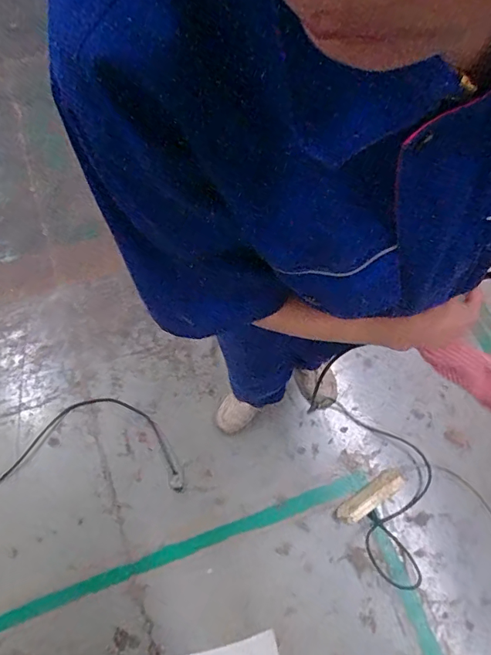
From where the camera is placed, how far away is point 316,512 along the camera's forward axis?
50.20 inches

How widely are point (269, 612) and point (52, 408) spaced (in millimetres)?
839

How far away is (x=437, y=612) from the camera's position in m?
1.190

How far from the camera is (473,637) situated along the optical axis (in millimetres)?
1168

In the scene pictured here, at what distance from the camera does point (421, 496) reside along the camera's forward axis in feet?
4.241

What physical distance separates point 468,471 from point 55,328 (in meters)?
1.348

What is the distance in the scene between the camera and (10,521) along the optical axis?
1223mm

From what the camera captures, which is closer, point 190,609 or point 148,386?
point 190,609

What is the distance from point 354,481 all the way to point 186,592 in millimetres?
556

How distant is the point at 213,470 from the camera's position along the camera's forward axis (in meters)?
1.293

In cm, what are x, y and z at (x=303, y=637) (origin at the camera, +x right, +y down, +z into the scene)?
(15.1, 80.6, 114.6)

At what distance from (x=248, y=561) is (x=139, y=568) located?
0.297 meters

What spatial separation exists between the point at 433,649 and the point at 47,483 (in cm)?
113.8

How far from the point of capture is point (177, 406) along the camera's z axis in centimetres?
135.3

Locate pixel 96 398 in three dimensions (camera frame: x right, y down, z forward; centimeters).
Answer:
(-45.4, 21.6, 134.9)

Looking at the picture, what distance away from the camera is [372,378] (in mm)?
1406

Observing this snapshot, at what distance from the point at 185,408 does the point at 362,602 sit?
0.719 metres

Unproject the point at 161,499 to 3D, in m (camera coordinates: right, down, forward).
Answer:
(-0.239, 0.490, 1.258)

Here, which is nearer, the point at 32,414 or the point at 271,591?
the point at 271,591

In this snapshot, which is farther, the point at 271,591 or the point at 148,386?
the point at 148,386

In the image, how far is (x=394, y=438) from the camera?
4.434ft
